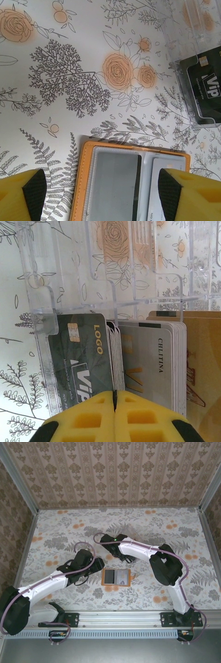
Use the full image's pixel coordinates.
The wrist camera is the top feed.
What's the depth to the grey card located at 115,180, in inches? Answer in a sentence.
The camera sees the grey card located at 115,180 at a depth of 7 in.
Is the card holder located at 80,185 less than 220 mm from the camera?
Yes.
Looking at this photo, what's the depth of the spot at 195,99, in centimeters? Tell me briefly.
The depth of the spot at 195,99 is 25 cm.
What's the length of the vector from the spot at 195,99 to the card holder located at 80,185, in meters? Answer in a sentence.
In the real scene, the spot at 195,99 and the card holder located at 80,185 are separated by 0.18 m, point to point.
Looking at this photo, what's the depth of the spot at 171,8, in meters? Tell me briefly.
The depth of the spot at 171,8 is 0.26 m.
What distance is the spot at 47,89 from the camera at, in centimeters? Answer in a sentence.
The distance between the lens and the spot at 47,89 is 16 cm.
